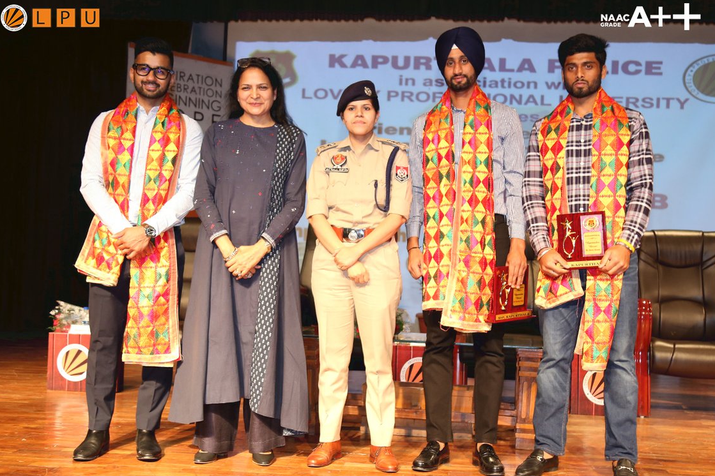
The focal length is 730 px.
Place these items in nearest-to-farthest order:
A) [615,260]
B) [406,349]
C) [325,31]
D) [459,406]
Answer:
[615,260] → [459,406] → [406,349] → [325,31]

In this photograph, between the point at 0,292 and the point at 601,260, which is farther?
the point at 0,292

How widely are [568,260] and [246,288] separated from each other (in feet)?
4.02

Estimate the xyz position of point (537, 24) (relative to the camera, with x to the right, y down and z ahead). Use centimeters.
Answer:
(145, -172, 587)

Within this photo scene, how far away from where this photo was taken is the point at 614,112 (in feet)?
8.88

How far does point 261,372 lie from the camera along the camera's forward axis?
282 centimetres

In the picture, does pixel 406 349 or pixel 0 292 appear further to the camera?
pixel 0 292

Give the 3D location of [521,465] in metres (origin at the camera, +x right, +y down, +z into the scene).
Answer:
(0.61, 0.85, 2.73)

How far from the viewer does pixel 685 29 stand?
569cm

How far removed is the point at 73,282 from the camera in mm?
6844

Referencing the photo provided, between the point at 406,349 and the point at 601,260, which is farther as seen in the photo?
the point at 406,349

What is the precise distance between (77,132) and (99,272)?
14.3ft

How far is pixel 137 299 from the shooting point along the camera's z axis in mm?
2909

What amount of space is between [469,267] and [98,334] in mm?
1485

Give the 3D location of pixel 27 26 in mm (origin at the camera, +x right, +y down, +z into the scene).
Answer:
(-2912, -1867, 6404)

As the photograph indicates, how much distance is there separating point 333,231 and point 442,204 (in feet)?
1.42

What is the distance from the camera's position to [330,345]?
2.82m

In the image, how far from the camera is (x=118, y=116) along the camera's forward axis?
298 cm

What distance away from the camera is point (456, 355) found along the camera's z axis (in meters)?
4.03

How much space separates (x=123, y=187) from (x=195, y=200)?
0.99 ft

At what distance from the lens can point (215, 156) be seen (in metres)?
2.92

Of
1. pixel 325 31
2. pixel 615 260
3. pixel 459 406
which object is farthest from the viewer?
pixel 325 31

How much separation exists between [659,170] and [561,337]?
3540 mm
